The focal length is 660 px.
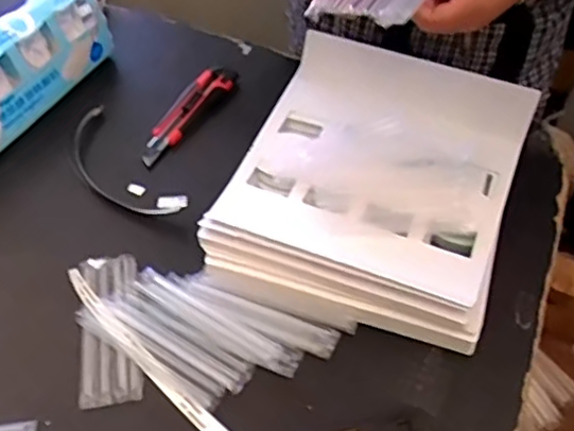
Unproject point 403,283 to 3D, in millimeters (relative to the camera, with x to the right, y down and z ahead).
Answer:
(106, 62, 600)

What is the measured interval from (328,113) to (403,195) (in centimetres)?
13.9

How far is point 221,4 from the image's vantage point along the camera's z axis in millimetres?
1200

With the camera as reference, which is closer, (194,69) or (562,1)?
(562,1)

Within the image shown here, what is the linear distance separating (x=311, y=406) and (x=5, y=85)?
481mm

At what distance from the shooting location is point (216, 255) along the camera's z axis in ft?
2.115

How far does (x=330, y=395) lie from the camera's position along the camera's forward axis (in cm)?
59.2

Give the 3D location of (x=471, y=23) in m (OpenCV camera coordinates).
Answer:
(0.180, -0.186, 0.646)

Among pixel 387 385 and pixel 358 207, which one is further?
pixel 358 207

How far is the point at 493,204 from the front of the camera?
0.689 metres

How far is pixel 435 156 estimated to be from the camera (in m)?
0.707

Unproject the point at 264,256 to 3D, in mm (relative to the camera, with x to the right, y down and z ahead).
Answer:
(-21, 39, 631)

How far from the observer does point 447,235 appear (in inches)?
26.35

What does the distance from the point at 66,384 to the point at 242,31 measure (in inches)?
31.57

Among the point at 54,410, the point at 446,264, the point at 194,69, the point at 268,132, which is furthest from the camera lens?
the point at 194,69

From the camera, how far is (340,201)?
0.676 m

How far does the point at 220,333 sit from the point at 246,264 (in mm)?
72

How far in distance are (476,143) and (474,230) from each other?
112 millimetres

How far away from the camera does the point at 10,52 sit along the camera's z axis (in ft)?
2.384

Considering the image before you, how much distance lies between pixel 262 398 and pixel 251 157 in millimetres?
261

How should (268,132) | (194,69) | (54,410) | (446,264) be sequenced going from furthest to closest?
(194,69), (268,132), (446,264), (54,410)

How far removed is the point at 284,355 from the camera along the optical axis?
60.3 centimetres

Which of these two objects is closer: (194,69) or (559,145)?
(559,145)
